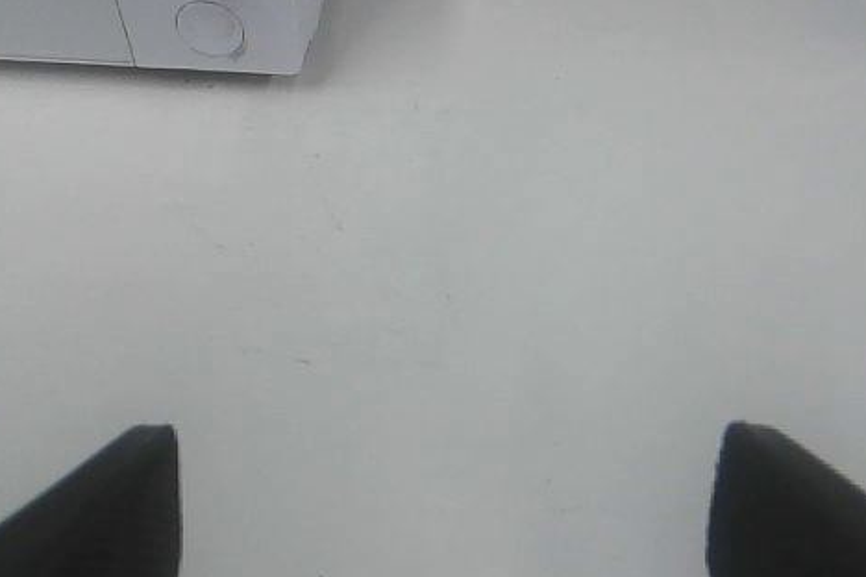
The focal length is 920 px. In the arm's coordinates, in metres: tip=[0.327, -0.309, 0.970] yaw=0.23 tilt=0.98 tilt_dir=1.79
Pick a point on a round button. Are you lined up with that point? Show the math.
Round button: at (210, 26)
Where the gripper would land if lowered vertically: below the image
Offset right in the image ~ -0.117 m
Offset up in the image ~ 0.340 m
Image right, in the arm's axes = (cos(yaw), sin(yaw)) = (cos(0.23), sin(0.23)) = (0.974, 0.228)
Image up, in the arm's axes = (-sin(yaw), cos(yaw)) = (-0.228, 0.974)
Move = offset right * image right + offset up * image up = -0.117 * (0.974, 0.228) + 0.340 * (-0.228, 0.974) = (-0.191, 0.304) m
Goal = tip + move = (0.327, -0.309) + (-0.191, 0.304) = (0.136, -0.005) m
Distance to move = sqrt((-0.191)**2 + 0.304**2) = 0.359 m
Lined up (within 0.02 m)? 0.359 >= 0.02, so no
